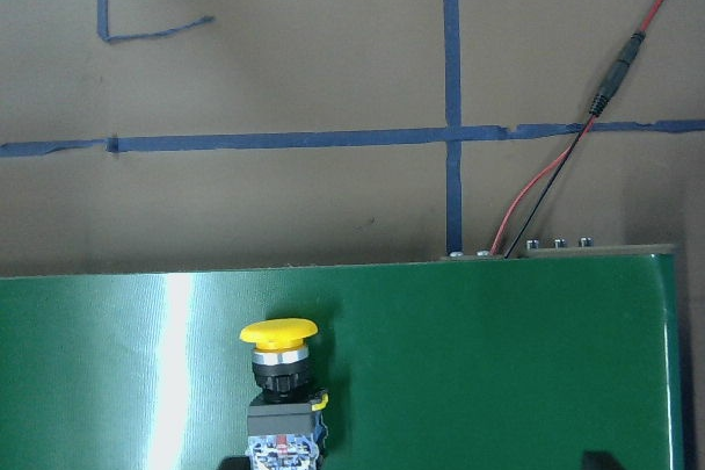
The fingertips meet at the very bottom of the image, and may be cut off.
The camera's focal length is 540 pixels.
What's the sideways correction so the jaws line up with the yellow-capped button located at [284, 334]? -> 5.8 cm to the left or so.
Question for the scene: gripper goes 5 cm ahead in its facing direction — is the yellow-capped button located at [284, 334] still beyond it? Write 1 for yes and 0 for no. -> 1
